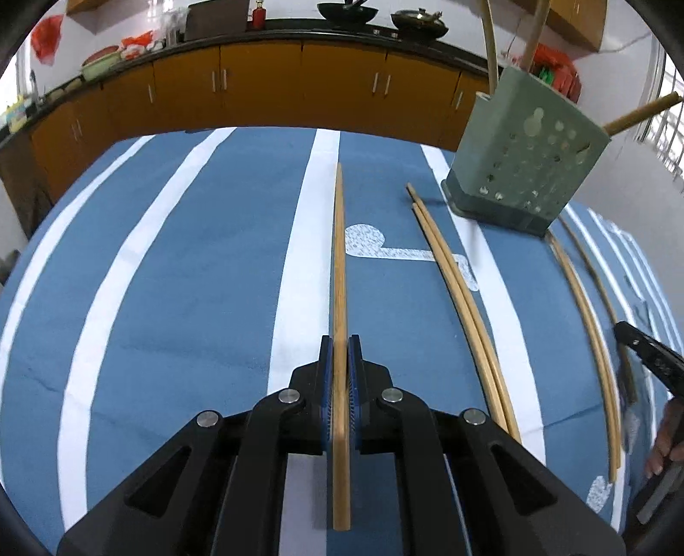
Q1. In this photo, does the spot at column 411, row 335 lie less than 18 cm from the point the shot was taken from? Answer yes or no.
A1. Yes

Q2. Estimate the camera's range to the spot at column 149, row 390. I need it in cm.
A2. 10.0 cm from the camera.

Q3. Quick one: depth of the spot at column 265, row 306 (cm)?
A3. Maybe 14.2 cm.

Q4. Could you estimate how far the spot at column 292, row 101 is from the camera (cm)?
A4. 105.2 cm from the camera.

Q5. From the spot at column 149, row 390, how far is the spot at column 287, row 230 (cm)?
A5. About 13.4 cm apart.

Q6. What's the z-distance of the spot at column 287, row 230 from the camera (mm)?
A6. 180 mm or so.

